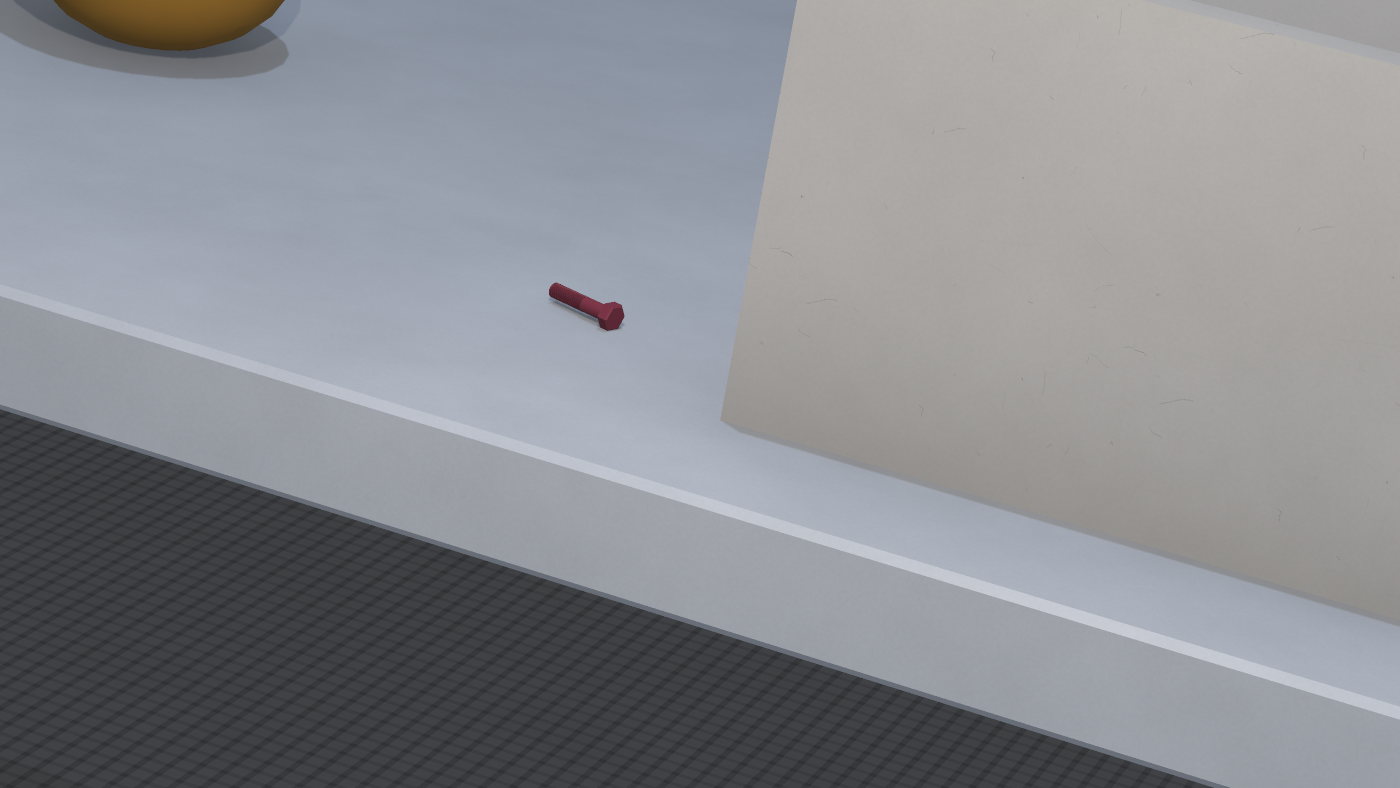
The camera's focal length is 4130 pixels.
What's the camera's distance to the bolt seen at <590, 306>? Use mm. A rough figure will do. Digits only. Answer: 1000
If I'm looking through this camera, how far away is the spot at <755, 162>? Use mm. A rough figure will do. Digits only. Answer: 1156
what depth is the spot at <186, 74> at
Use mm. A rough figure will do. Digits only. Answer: 1142
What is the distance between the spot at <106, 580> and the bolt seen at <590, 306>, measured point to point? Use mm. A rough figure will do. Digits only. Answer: 1549
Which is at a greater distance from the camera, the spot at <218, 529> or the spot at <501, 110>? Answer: spot at <218, 529>
